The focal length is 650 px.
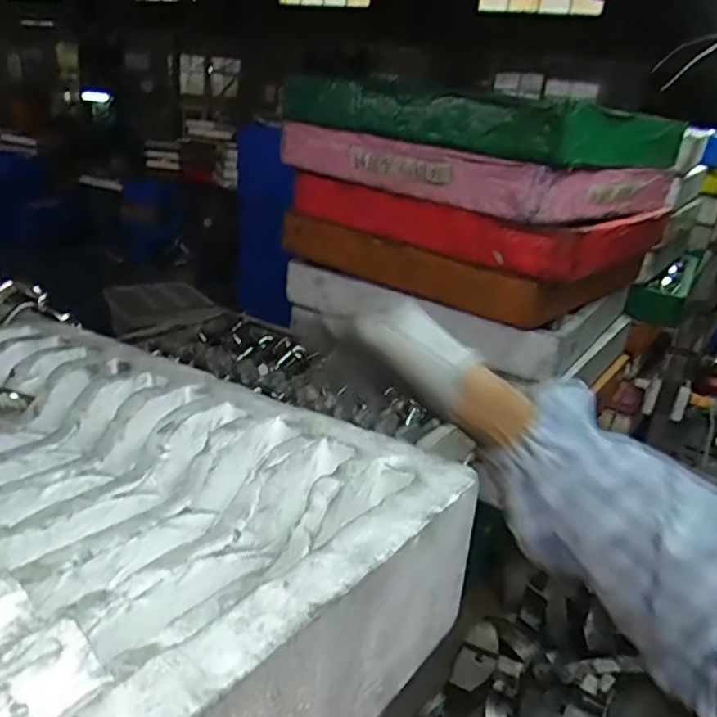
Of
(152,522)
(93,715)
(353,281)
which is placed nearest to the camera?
(93,715)

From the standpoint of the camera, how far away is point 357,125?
1.063m

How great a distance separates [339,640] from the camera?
0.696ft

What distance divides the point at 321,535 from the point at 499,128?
2.566 feet

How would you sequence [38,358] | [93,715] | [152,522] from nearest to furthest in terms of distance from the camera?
[93,715], [152,522], [38,358]

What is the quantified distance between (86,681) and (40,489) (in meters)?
0.161

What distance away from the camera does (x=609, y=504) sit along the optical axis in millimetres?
421

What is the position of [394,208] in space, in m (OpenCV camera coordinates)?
(0.060, -0.255, 1.094)

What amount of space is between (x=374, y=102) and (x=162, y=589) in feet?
3.031

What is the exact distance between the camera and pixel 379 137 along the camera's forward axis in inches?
40.63

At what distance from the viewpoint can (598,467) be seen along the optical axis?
16.78 inches

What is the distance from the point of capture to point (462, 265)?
1.062 meters

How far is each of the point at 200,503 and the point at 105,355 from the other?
158 millimetres

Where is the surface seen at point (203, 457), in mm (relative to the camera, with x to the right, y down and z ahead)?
(-76, 48, 314)

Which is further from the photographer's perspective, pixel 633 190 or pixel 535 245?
pixel 633 190

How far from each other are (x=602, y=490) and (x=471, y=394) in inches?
4.11

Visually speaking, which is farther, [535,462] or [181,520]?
[535,462]

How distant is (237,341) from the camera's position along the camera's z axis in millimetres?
1096

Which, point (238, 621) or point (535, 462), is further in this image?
point (535, 462)

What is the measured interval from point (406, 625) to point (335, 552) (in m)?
0.059

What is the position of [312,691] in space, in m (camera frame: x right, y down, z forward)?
(-0.015, 0.106, 0.205)

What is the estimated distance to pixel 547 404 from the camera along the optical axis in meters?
0.438

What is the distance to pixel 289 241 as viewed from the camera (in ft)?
4.250
